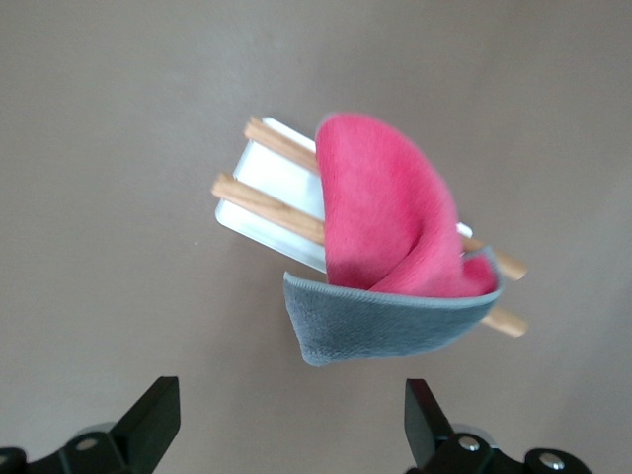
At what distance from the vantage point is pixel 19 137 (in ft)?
1.035

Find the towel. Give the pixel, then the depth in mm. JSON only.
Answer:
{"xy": [384, 216], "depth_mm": 241}

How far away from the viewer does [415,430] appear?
0.133 metres

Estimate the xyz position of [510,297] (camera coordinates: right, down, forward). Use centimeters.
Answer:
(20.8, 6.2, 41.5)

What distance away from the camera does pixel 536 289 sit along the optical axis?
0.419 m

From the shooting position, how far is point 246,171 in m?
0.345

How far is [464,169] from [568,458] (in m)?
0.329

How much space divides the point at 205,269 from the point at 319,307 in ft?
0.586

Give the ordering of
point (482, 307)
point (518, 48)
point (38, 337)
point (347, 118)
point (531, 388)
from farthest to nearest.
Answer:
point (531, 388), point (518, 48), point (38, 337), point (347, 118), point (482, 307)

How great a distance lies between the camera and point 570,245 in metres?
0.419

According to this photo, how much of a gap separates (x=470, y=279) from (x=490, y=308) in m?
0.027

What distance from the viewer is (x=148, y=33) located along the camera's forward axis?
32.1cm

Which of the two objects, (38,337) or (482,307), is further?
(38,337)

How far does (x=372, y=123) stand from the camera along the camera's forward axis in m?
0.260

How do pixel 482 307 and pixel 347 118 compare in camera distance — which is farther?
pixel 347 118

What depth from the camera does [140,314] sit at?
352mm

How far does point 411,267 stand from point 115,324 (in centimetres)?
27.9

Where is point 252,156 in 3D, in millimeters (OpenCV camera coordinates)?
(-60, -76, 345)
